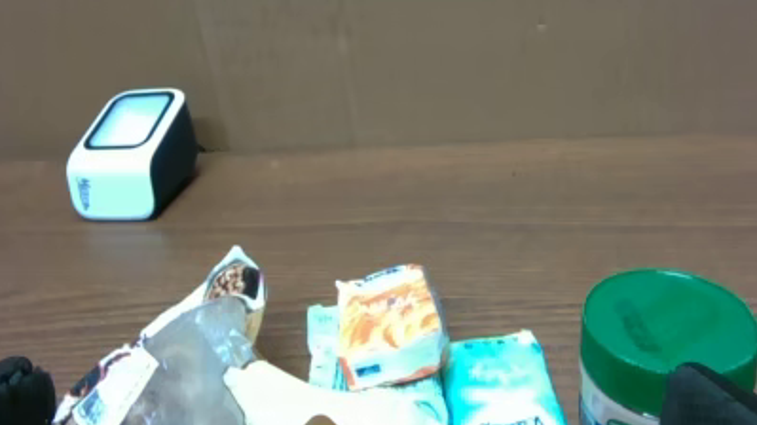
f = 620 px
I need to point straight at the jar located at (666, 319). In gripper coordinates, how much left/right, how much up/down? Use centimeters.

right: 11.8 / down: 8.5

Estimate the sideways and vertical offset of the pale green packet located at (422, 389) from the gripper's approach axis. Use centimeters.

right: 2.5 / down: 14.8

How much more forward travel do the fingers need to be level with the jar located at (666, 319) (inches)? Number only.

4.9

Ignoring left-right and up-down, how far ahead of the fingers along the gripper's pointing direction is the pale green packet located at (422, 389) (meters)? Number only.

0.151

